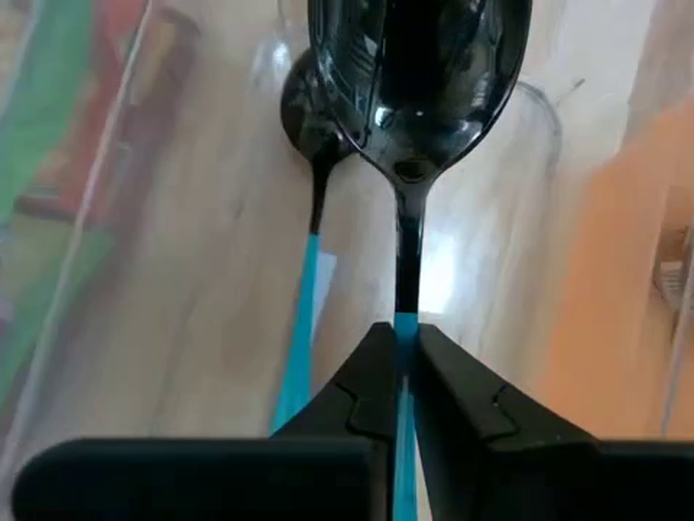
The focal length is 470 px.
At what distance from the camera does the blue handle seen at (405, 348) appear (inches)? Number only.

3.6

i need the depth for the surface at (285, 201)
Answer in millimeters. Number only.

213

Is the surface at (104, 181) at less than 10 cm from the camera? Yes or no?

No.

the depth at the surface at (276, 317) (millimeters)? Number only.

209

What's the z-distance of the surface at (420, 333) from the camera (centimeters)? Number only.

9.8

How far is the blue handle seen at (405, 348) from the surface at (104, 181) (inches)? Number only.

5.7

